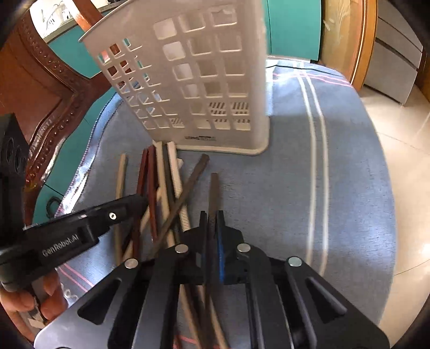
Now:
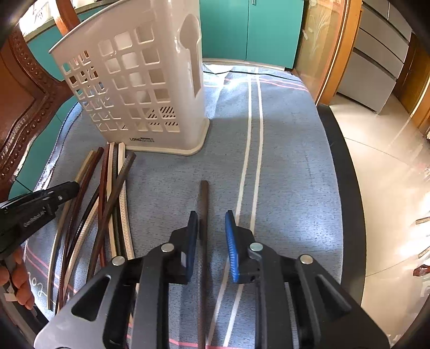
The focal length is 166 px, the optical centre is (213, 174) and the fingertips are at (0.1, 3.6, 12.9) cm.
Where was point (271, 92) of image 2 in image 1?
[323, 88]
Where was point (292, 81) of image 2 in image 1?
[336, 77]
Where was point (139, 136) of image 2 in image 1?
[198, 134]
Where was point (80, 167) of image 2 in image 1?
[119, 170]
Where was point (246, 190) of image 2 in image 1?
[318, 192]
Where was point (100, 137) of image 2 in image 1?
[143, 137]
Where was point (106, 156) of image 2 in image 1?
[155, 157]
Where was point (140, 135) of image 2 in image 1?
[199, 133]
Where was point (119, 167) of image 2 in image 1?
[173, 169]
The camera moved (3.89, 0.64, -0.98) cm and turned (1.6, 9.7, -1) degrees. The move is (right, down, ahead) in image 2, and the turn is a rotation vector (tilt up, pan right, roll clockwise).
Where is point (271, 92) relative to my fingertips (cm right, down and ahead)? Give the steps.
Match in image 1: (323, 88)
Lens distortion: too large to triangulate
Depth by eye ~ 20.4 cm
Right of the camera ~ 8.3 cm
Down from the camera ~ -11.7 cm
From the fingertips = (right, down, depth) - fingertips = (8.3, -11.7, 20.4) - (0.1, 3.6, 12.9) = (8.2, -15.3, 7.5) cm
Between the fingers? no
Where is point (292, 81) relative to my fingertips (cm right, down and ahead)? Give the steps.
Match in image 1: (336, 77)
Lens distortion: too large to triangulate
Depth by eye ~ 22.4 cm
Right of the camera ~ 13.4 cm
Down from the camera ~ -15.7 cm
From the fingertips = (right, down, depth) - fingertips = (13.4, -15.7, 22.4) - (0.1, 3.6, 12.9) = (13.3, -19.3, 9.5) cm
Between the fingers? no
